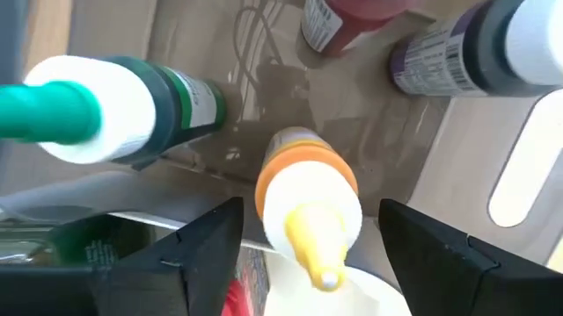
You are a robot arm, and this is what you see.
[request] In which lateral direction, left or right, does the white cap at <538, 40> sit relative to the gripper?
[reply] right
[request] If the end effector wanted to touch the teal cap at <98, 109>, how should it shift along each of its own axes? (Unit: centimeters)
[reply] left by 5.4 centimeters, up by 4.4 centimeters and back by 3.0 centimeters
